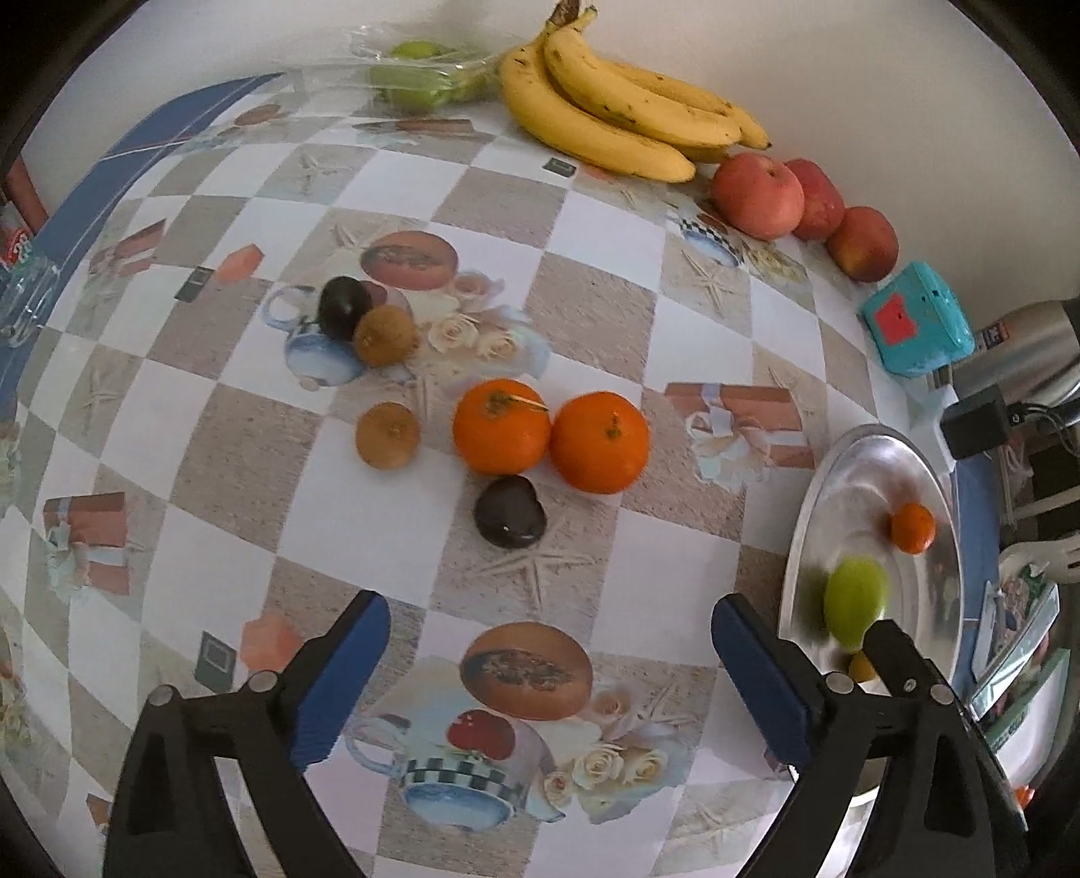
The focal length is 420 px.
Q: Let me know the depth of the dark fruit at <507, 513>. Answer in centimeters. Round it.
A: Along the camera's viewing axis, the dark fruit at <507, 513> is 15 cm out.
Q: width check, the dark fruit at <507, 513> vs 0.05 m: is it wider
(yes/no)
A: no
